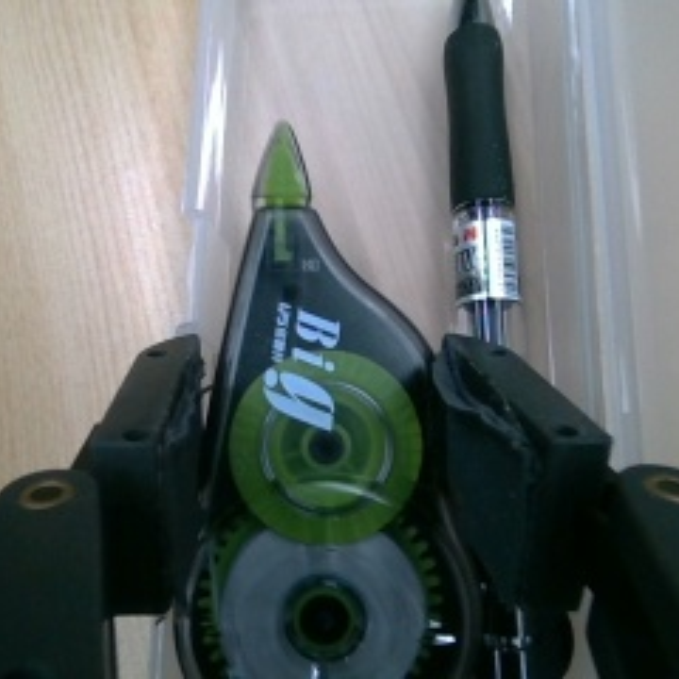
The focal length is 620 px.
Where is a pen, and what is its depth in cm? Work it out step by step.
Position in the image: (479, 145)
Edges: (452, 174), (511, 171)
Span in the image = √((511 − 452)² + (174 − 171)²) = 59 px
Actual span ≈ 1.1 cm
Depth = focal length × actual span ÷ span in the image = 620 × 1.1 ÷ 59 = 11.6 cm
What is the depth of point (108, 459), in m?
0.070
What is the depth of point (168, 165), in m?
0.141
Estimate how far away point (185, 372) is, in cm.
9.0
